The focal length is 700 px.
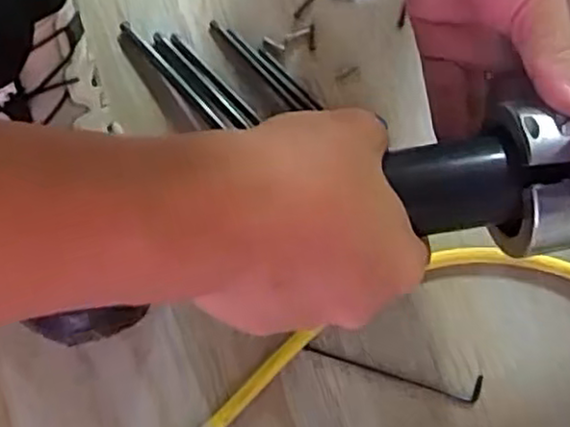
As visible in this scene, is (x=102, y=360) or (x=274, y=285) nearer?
(x=274, y=285)

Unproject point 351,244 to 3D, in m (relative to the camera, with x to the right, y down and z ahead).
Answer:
(0.024, 0.011, 0.250)

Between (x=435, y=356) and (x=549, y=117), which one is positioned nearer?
(x=549, y=117)

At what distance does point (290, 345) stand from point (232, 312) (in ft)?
0.47

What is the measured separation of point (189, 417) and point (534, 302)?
21.6cm

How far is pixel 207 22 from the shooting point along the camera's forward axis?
494mm

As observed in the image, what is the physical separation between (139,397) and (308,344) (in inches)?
4.11

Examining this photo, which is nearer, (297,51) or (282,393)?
(282,393)

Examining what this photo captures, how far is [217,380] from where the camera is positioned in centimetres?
41.6

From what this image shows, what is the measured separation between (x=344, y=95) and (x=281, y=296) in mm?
242

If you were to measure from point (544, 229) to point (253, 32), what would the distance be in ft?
0.91

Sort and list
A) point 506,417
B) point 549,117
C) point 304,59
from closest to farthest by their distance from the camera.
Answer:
point 549,117 → point 506,417 → point 304,59

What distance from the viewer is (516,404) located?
39.8cm

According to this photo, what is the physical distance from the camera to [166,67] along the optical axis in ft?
1.57

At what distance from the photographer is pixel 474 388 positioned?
40.2cm

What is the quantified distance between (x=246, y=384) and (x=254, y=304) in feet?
0.51

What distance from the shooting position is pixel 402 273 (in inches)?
10.70

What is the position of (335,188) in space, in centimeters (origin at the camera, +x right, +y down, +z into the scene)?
(1.8, -0.9, 24.7)

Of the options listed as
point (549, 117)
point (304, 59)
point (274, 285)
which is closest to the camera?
point (274, 285)

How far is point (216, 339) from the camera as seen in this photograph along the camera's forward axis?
16.72 inches

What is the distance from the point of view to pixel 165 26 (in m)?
0.49

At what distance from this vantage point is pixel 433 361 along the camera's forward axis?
1.344 ft

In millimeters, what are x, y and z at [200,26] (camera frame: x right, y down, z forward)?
(-59, -131, 492)
